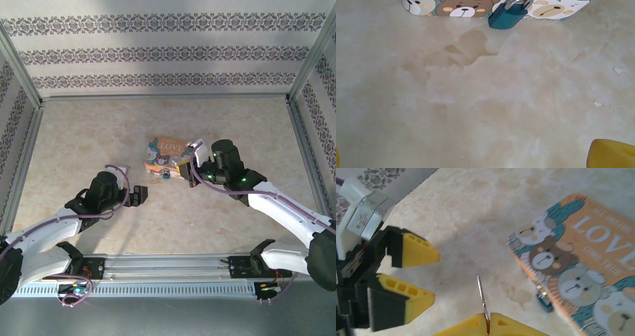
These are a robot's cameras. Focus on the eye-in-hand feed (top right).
To be in line with the padlock @ (509, 12), the fingertips should slide 3.7 cm right.
Seen from the wrist camera, the padlock @ (509, 12) sits off the gripper axis vertically, at 0.9 cm up.
From the viewpoint of this photo, the padlock @ (509, 12) is 21.3 cm away.
